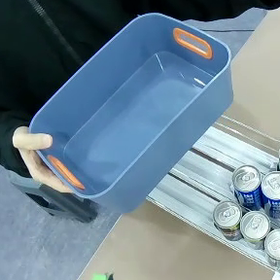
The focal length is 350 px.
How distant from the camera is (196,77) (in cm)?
56.5

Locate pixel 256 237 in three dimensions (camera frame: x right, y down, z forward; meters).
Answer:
(0.189, 0.161, 0.537)

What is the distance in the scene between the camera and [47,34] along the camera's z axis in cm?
62.4

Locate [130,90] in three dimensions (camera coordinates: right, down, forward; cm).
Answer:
(-1.7, -8.6, 60.1)

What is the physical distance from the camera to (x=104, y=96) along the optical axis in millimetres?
593

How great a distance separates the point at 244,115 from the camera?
782mm

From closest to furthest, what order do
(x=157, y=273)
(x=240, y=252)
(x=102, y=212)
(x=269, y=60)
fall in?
(x=240, y=252) → (x=157, y=273) → (x=269, y=60) → (x=102, y=212)

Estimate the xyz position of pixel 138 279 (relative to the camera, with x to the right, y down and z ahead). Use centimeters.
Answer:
(-1.0, 29.3, 70.3)

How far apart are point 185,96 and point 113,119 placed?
12.7 cm

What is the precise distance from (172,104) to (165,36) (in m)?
0.12

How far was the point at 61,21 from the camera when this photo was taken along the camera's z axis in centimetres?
62.9

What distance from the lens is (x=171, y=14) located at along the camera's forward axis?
65.9 cm

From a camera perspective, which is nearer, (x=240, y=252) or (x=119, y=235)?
(x=240, y=252)

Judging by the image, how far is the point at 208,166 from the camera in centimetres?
75.5

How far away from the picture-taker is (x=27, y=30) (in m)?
0.60

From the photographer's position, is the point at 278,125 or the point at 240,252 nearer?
the point at 240,252

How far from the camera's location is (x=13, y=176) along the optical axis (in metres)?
1.59

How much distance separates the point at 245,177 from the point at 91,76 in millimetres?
307

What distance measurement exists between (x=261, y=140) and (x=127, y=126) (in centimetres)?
33.2

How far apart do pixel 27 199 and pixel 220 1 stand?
178.1 centimetres

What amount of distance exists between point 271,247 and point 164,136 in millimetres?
266

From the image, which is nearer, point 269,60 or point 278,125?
point 278,125

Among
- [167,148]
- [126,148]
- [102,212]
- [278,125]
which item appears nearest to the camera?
[167,148]
